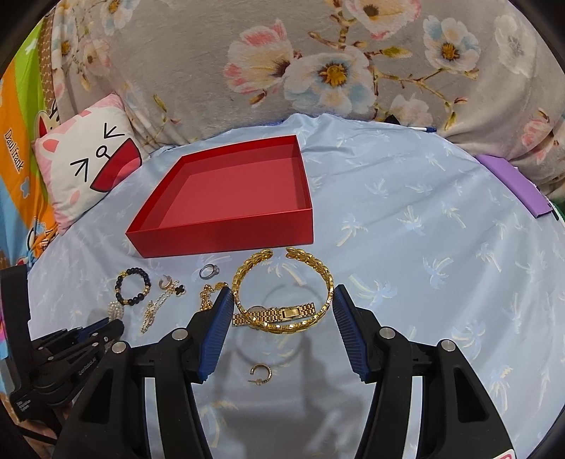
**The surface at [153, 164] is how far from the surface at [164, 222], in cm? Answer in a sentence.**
The distance is about 29.1 cm.

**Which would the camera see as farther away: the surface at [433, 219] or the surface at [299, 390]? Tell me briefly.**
The surface at [433, 219].

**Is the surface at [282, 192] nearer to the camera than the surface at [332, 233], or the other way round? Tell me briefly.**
The surface at [332, 233], it seems.

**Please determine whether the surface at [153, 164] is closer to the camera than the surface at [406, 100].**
No

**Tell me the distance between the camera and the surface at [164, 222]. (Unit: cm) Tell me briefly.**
32.0 cm, roughly.

